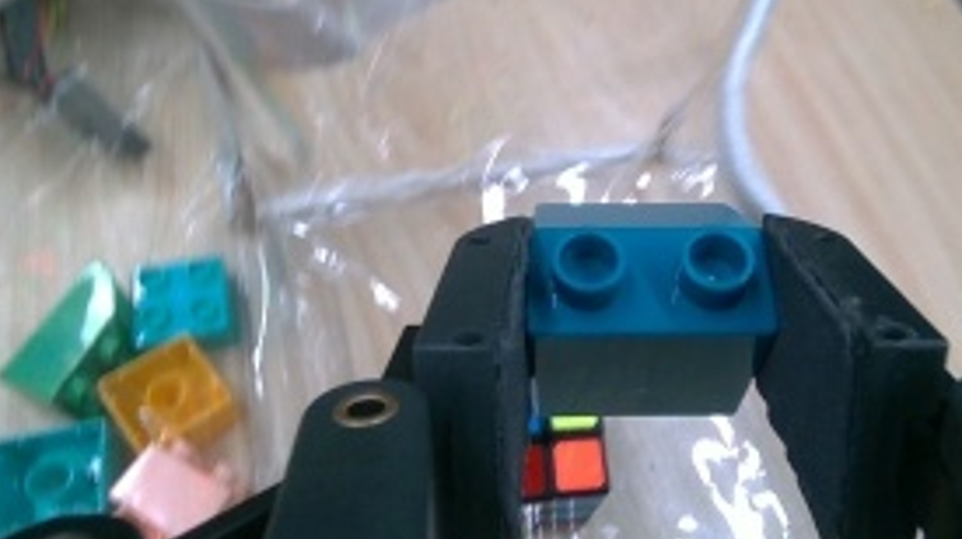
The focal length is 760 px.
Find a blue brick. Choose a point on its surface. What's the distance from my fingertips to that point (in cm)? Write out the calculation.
Where the fingertips would meet: at (643, 268), depth: about 11.2 cm
Blue brick: at (183, 288), depth: about 27.7 cm
Ahead = object depth - fingertip depth = 27.7 - 11.2 = 16.5 cm
Right of the fingertips: about -15.5 cm
Down from the fingertips: about 1.7 cm
Straight-line distance = sqrt(ahead^2 + right^2 + down^2) = sqrt(16.5^2 + (-15.5)^2 + 1.7^2) = 22.7 cm
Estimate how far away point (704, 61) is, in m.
0.41
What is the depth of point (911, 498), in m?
0.07
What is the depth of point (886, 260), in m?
0.36
